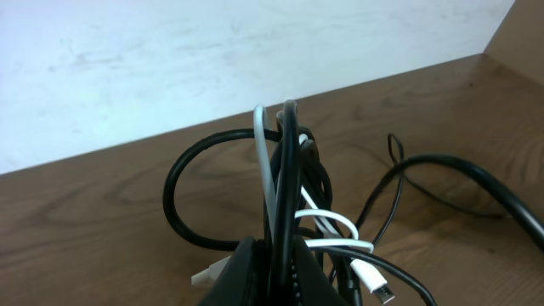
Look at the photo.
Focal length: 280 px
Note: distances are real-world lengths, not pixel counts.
- the spot at (399, 212) to the spot at (212, 45) straight line: 371 mm
- the spot at (390, 149) camera depth: 491 mm
- depth to the spot at (460, 219): 400 mm
- the spot at (399, 212) distance to camera: 401 mm
- real distance the spot at (82, 134) to the spot at (184, 215): 204 mm
- the spot at (110, 205) observed depth: 372 mm
- depth reading for the spot at (212, 45): 412 mm
- the spot at (460, 219) → the spot at (110, 205) length: 496 mm
